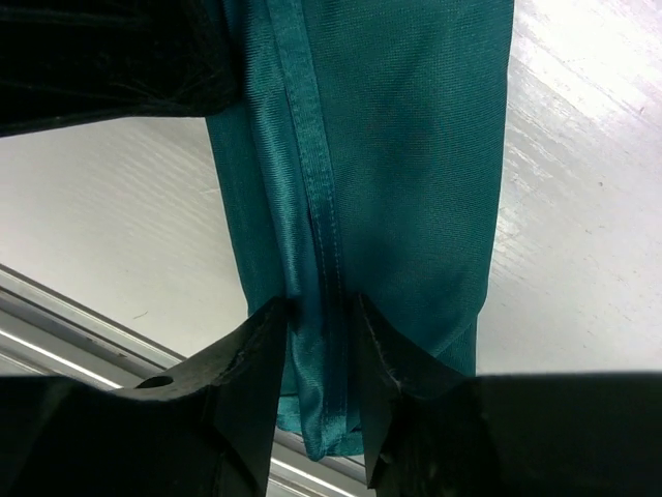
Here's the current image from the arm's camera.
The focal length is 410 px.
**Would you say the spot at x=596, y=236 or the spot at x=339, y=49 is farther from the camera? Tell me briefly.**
My answer is the spot at x=596, y=236.

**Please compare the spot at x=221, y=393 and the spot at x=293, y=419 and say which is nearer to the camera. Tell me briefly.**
That would be the spot at x=221, y=393.

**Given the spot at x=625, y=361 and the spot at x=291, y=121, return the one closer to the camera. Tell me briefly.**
The spot at x=291, y=121, by the look of it.

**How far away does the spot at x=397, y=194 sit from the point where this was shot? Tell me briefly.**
Estimated at 13.0 centimetres.

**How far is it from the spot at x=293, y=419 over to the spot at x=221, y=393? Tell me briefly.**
Straight line: 10.9 centimetres.

